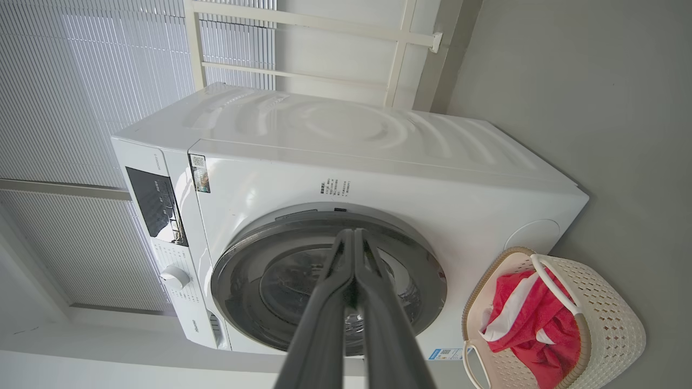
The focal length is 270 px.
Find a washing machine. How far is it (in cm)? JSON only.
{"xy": [263, 169], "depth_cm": 42.6}
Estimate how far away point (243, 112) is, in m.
0.576
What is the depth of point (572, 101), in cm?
54.1
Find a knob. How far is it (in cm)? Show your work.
Pixel: (174, 277)
Endpoints: (165, 268), (183, 286)
Apparent span = √((183 − 165)² + (286 − 268)²) = 25 px
Real span ≈ 5.4 cm
Depth = focal length × real span ÷ apparent span = 270 × 5.4 ÷ 25 = 58.3 cm
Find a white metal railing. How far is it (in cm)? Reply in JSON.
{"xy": [402, 35], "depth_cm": 110.1}
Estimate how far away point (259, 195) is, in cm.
45.3
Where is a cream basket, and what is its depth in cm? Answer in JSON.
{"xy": [611, 328], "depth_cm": 34.5}
